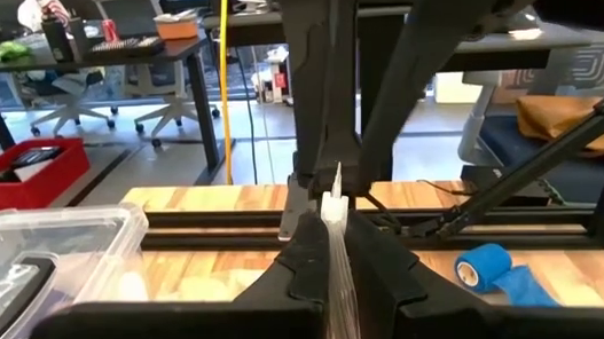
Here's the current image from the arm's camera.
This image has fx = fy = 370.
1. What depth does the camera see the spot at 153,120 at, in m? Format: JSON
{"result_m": 3.08}
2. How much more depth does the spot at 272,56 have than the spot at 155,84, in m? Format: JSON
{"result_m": 0.69}
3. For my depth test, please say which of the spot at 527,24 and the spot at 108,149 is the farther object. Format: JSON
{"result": "spot at 108,149"}
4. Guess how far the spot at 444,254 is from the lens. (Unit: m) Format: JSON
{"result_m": 0.52}
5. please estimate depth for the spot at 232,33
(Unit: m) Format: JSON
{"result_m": 0.82}
